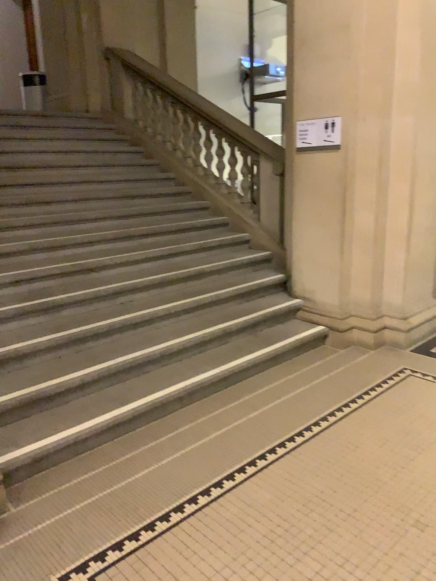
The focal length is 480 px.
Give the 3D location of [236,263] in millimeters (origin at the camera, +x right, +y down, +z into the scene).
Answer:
(182, -199, 4605)

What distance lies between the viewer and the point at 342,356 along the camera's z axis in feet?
12.4

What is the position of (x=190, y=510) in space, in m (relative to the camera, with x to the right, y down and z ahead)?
(-0.12, 1.01, 2.14)

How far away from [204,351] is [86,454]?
3.82 ft

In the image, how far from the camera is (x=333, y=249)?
3947mm

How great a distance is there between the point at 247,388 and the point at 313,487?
110 cm

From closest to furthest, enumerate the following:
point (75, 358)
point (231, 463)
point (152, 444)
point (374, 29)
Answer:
point (231, 463)
point (152, 444)
point (75, 358)
point (374, 29)

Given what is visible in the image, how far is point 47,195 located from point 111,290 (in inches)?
56.7

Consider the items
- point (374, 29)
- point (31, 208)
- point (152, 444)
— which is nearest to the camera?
point (152, 444)

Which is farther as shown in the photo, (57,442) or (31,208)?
(31,208)

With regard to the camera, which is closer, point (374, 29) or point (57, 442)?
point (57, 442)

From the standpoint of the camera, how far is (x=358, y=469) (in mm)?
2404

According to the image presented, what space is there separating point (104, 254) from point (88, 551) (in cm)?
260

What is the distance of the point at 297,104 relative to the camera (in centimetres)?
394

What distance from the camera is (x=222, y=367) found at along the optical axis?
3.33 meters

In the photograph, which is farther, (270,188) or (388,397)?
(270,188)

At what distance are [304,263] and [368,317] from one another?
0.70m

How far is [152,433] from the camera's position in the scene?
9.11ft

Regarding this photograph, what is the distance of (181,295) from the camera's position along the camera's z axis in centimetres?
395

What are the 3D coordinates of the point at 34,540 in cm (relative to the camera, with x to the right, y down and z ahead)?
(-75, 106, 199)

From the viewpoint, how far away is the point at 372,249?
3900mm

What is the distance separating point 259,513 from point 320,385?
1.34 metres

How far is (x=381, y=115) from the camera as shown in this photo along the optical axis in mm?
3635
